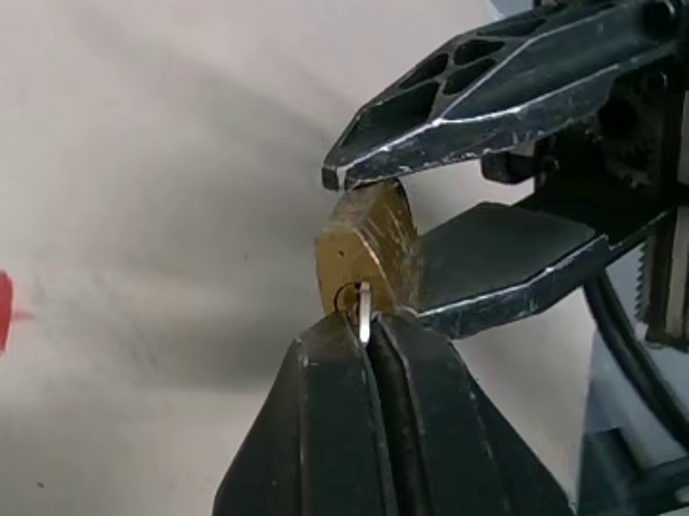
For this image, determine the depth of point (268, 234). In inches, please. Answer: 8.6
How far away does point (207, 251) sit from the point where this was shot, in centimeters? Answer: 19.2
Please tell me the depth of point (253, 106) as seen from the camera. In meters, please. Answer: 0.249
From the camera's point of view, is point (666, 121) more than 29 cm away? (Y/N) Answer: N.
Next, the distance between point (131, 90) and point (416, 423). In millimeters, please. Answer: 154
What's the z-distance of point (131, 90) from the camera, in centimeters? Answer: 19.8
